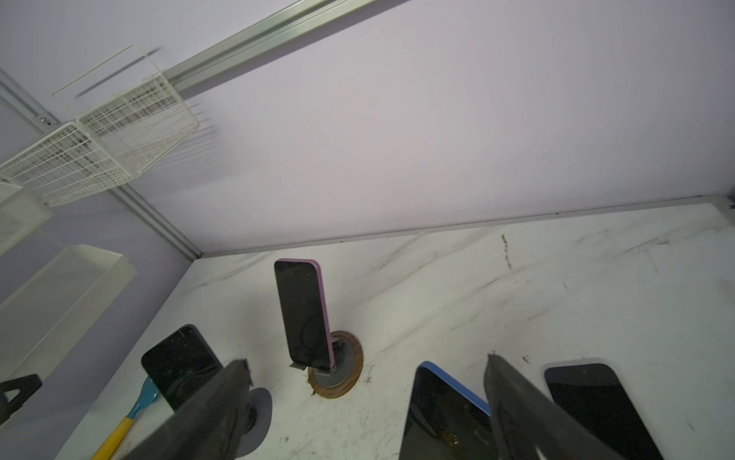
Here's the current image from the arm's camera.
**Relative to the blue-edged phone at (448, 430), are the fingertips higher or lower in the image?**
higher

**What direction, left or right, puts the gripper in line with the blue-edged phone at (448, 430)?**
right

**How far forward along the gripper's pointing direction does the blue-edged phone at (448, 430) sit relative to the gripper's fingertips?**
4.9 centimetres

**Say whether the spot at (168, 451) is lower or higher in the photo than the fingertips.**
lower

